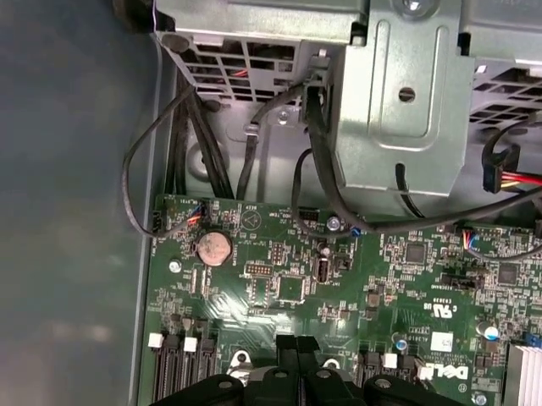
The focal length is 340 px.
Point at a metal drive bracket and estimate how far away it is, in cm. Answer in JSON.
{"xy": [403, 86], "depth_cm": 12.2}
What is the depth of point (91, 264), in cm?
14.5
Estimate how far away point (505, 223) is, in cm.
21.6
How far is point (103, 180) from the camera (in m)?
0.150
